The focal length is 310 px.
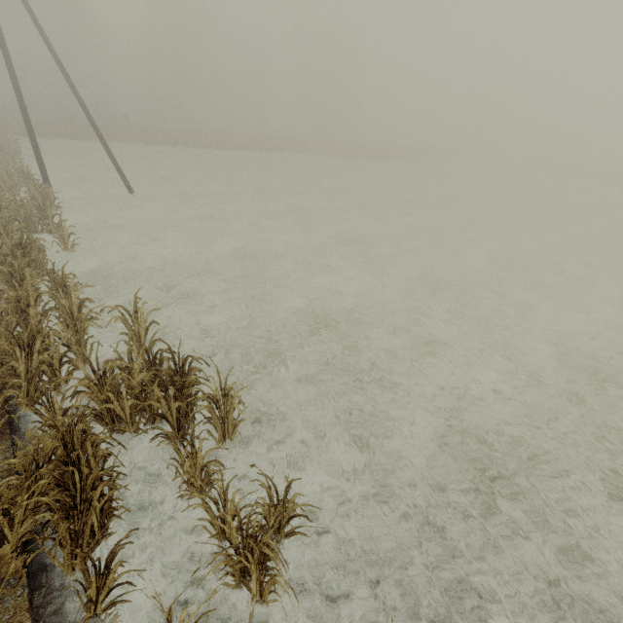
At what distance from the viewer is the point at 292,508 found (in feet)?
12.7

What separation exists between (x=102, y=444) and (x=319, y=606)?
169 inches

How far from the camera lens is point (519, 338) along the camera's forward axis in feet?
32.1

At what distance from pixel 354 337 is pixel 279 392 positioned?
120 inches

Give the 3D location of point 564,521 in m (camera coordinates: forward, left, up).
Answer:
(5.13, -4.16, -3.45)

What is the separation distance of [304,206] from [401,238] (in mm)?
7162

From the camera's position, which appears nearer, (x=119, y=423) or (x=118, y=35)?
(x=119, y=423)

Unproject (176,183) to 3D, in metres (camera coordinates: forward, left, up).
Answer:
(23.36, 10.11, 9.60)

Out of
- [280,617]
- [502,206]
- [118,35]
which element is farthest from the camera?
[118,35]

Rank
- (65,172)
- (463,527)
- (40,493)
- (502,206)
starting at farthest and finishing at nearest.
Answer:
(502,206) > (65,172) > (463,527) > (40,493)

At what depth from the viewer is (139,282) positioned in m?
10.4

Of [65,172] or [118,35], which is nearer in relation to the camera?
[65,172]

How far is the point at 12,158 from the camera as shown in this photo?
1858 centimetres

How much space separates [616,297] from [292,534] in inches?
644

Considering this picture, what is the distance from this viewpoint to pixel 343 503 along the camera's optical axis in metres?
5.02

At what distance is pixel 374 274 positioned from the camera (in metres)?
12.9

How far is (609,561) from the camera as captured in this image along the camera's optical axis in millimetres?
4695

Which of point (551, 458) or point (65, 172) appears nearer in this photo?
point (551, 458)
